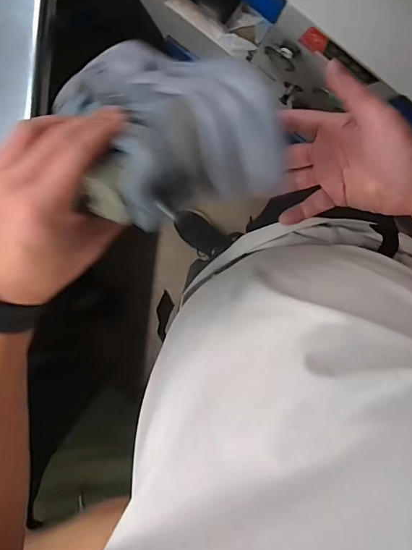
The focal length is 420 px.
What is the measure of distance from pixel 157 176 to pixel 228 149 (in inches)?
1.99

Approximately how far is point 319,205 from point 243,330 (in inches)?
6.00

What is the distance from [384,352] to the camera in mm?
260

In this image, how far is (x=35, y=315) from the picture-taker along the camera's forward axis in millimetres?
321

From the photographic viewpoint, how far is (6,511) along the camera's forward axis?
0.349 meters

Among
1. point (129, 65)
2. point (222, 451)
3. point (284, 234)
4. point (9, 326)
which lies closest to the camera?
point (222, 451)

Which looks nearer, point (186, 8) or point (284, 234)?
point (284, 234)

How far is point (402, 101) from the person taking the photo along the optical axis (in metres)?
0.489

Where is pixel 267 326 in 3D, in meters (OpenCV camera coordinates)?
(0.044, 0.031, 0.300)

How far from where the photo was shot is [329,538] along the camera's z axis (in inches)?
8.32

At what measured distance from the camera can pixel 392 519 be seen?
19.9cm

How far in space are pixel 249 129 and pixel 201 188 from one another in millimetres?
50

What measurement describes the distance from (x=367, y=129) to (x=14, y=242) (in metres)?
0.263

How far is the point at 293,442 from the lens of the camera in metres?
0.254

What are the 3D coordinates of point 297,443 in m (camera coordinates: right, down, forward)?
(0.053, 0.088, 0.252)

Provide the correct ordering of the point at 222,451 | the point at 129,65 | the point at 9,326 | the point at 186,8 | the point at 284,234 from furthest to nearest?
1. the point at 186,8
2. the point at 284,234
3. the point at 129,65
4. the point at 9,326
5. the point at 222,451

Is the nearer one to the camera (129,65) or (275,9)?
(129,65)

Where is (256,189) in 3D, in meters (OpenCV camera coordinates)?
(0.035, -0.061, 0.274)

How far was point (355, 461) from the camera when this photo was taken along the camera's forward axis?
226 millimetres

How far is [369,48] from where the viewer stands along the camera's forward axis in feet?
1.593

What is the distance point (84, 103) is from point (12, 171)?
0.376 ft

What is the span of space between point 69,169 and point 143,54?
15.6 centimetres

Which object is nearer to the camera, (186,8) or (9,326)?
(9,326)
